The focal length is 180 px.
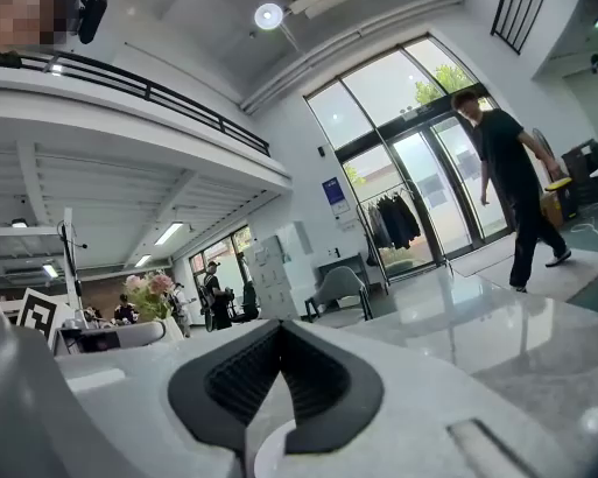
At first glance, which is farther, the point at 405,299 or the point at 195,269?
the point at 195,269

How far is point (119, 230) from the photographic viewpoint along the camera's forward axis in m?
2.581

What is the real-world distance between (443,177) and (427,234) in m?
1.031

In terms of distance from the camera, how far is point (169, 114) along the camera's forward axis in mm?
1319

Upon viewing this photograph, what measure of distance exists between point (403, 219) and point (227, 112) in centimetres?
386.0

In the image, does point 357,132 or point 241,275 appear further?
point 241,275

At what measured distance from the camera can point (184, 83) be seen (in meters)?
2.160

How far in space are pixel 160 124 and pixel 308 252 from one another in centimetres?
282.7

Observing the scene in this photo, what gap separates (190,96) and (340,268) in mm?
3617

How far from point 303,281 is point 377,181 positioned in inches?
87.23

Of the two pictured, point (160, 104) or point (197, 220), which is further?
point (197, 220)

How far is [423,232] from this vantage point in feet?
8.934

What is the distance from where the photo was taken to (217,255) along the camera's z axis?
4.876 metres

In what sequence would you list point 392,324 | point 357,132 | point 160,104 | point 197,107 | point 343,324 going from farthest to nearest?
point 357,132, point 197,107, point 160,104, point 343,324, point 392,324

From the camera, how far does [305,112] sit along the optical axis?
3302mm

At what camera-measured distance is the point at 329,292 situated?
5.185 ft

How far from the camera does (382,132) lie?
284.7 cm

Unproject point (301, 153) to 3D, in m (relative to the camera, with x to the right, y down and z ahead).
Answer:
(0.066, -1.746, 3.378)

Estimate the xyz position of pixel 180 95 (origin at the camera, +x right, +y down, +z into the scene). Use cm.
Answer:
(-172.7, -215.9, 182.3)

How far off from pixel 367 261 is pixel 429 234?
118.8cm

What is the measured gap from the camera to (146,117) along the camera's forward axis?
111.6cm

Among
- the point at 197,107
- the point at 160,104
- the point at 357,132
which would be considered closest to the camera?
the point at 160,104

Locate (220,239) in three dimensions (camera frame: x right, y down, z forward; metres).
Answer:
(-2.217, 0.022, 4.716)
